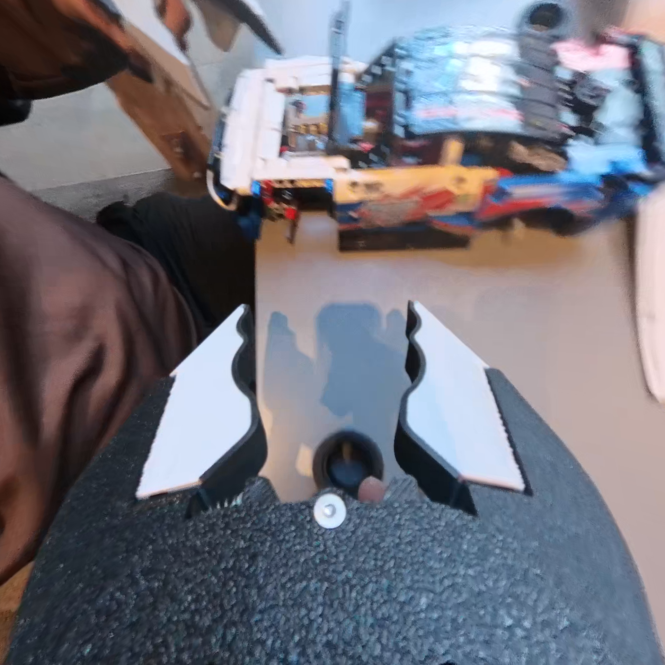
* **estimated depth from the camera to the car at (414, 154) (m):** 0.17
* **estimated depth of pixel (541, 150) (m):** 0.15
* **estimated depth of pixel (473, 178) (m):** 0.17
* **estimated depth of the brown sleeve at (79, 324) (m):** 0.22
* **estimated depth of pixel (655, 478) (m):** 0.17
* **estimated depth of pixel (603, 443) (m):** 0.17
